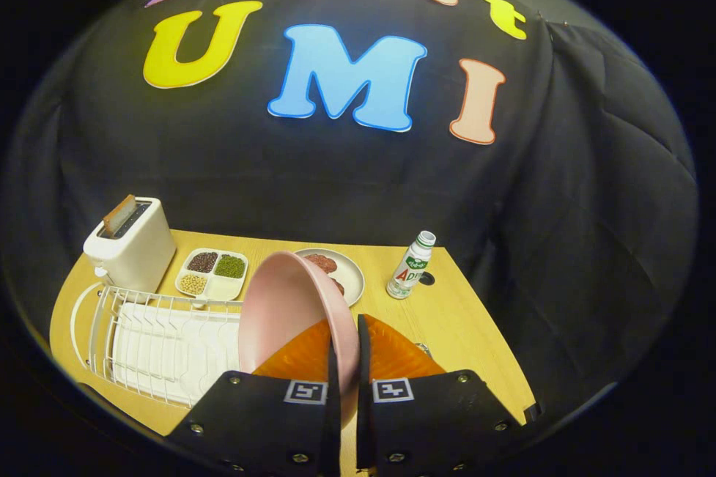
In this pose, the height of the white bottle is 7.5 in.
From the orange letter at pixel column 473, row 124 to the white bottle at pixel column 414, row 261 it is 18.4 in.
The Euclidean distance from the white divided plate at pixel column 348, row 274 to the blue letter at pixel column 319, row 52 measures 23.8 in.
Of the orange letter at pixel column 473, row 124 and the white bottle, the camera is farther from the orange letter.
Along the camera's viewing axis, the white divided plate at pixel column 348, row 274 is 22.1 in out.
